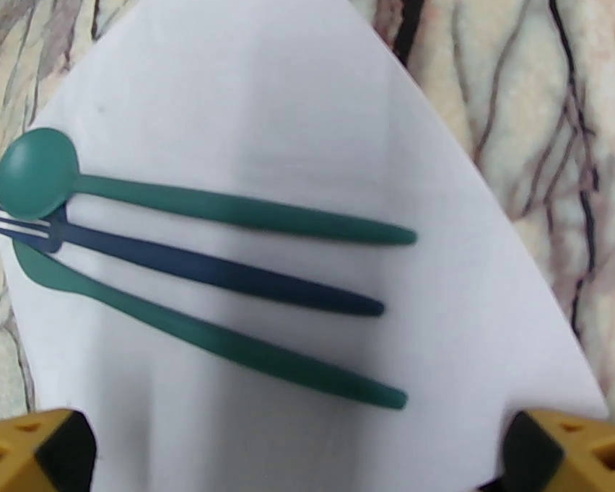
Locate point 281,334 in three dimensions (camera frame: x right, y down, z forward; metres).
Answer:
(-0.007, 0.024, 0.128)

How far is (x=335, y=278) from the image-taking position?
0.401 feet

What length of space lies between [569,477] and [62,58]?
0.800 feet

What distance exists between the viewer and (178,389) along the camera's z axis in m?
0.144

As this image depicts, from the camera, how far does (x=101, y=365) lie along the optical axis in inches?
6.40

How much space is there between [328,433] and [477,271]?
0.186ft

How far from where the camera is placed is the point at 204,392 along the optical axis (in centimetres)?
13.9

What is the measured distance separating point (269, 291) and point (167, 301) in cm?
3.9

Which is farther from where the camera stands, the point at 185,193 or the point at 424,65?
the point at 185,193

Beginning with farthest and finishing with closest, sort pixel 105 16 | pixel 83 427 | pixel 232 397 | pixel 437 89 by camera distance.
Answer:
pixel 105 16
pixel 232 397
pixel 437 89
pixel 83 427

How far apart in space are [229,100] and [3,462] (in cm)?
11.7

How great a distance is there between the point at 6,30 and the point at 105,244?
0.645 feet

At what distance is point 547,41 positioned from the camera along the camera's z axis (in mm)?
100

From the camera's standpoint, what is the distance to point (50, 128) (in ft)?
0.582

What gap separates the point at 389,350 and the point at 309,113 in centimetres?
6.6

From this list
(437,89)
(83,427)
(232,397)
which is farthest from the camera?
(232,397)

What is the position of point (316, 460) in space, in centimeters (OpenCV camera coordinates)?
(0.3, 5.9, 12.2)

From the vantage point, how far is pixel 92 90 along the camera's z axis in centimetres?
17.4

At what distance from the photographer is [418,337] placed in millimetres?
112

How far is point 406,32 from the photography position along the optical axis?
0.118 metres

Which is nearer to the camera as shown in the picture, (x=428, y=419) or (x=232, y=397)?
(x=428, y=419)

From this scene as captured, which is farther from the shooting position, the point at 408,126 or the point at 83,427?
the point at 408,126

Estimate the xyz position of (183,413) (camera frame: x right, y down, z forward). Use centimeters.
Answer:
(-3.9, 5.4, 14.3)
